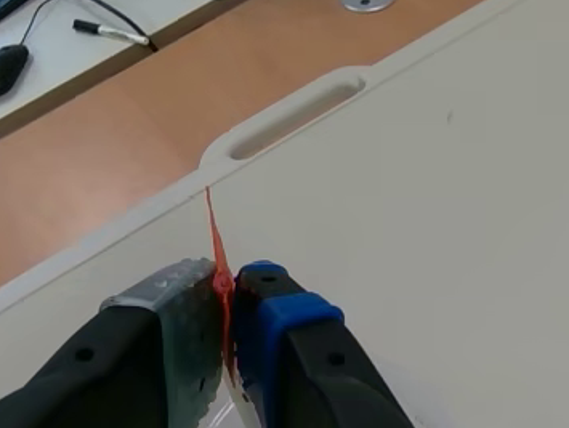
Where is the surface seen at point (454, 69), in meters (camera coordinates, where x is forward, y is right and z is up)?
(0.406, 0.108, 0.091)

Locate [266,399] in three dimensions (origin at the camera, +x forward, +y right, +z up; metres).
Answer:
(0.104, -0.003, -0.031)

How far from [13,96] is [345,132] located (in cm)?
62.0

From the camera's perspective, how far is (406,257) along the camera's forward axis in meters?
0.33

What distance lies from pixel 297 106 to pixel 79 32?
1.961 feet

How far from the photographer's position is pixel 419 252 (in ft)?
1.08

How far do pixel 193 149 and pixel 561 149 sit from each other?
1.536 feet

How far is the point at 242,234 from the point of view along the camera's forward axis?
1.182 ft

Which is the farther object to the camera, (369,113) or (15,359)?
(369,113)

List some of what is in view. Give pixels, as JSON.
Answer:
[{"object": "thin orange handle", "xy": [217, 236]}]

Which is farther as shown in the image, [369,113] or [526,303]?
[369,113]

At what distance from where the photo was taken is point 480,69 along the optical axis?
402 mm

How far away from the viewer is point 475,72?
40.1 centimetres

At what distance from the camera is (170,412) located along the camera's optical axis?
108mm

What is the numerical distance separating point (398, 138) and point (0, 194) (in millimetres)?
561

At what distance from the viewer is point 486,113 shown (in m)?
0.38

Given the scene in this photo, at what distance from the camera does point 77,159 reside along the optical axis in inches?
30.28

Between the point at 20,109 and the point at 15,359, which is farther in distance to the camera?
the point at 20,109
